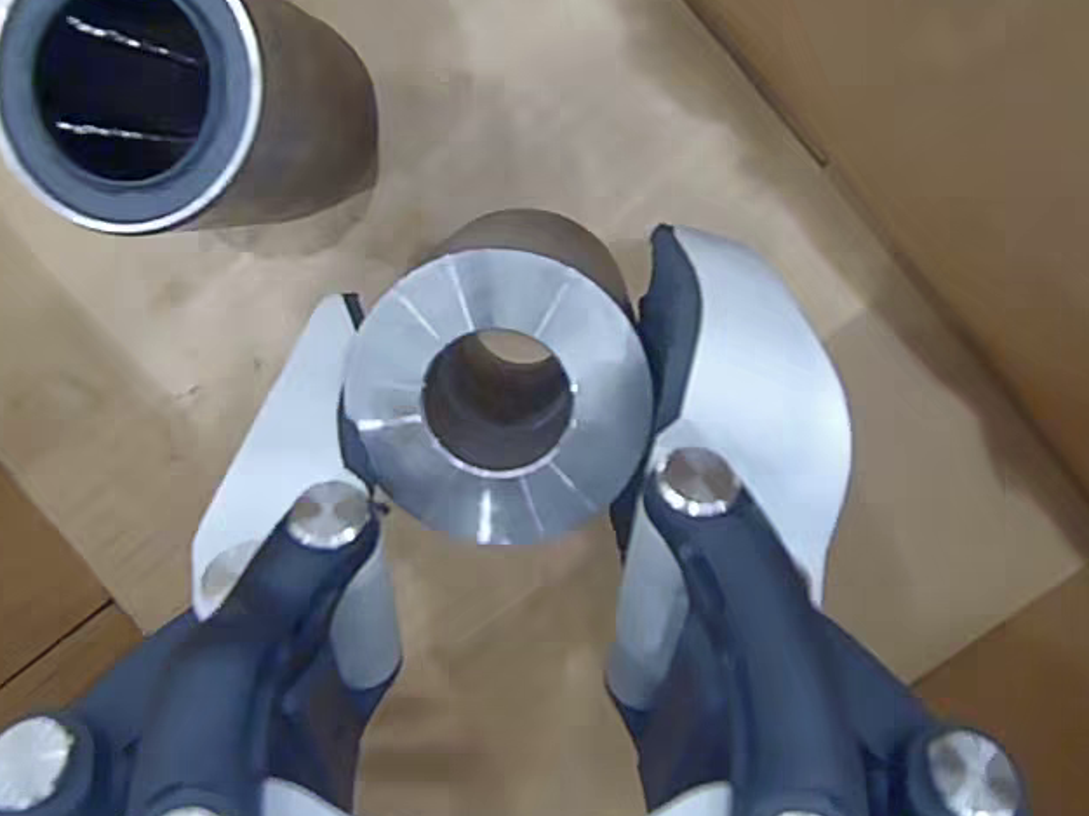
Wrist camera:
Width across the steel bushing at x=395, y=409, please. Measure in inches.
about 1.4 in
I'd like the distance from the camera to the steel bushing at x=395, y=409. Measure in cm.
about 9.8 cm
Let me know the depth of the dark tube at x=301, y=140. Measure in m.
about 0.156 m
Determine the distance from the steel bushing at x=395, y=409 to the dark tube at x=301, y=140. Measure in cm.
about 7.8 cm
